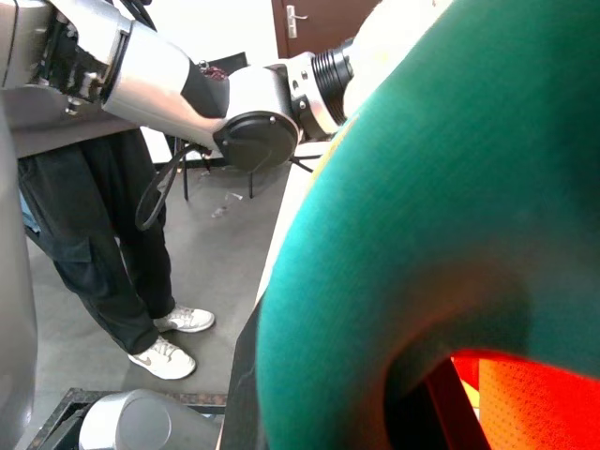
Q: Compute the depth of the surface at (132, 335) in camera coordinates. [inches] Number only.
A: 41.9
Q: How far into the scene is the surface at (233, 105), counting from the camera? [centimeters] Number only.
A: 29.5
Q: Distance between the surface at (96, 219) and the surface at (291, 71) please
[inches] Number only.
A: 30.1
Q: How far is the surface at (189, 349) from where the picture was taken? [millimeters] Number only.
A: 1201
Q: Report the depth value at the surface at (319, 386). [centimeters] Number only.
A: 5.6
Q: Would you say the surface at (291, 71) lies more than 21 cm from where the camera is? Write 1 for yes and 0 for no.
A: 1
